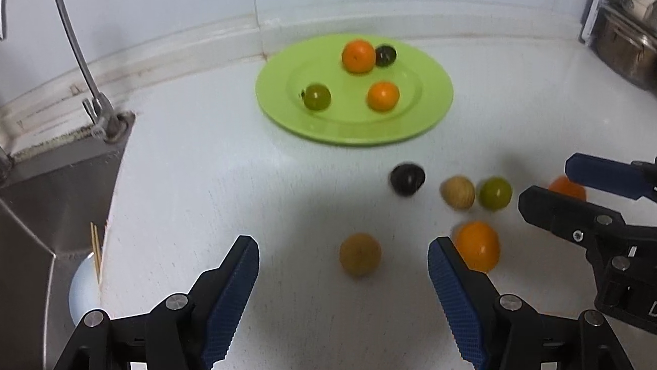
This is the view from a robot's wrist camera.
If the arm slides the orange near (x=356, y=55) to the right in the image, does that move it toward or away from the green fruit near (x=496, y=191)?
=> toward
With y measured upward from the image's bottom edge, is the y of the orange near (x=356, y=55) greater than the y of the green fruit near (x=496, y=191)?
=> yes
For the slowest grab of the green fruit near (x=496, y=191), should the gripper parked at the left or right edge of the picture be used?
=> left
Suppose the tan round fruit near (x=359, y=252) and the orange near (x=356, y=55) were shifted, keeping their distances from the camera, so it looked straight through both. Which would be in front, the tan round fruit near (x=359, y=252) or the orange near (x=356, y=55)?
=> the tan round fruit
